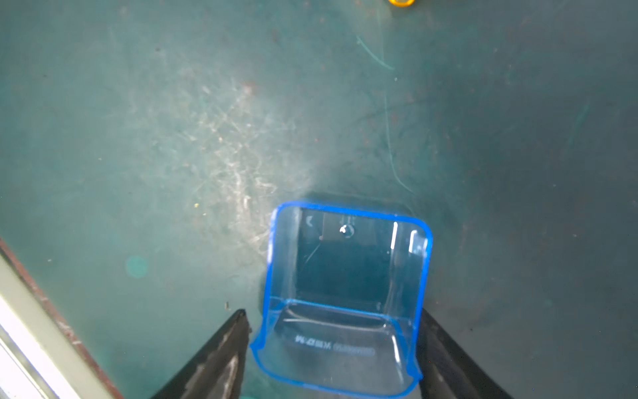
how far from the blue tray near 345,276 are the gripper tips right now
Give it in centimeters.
1.9 cm

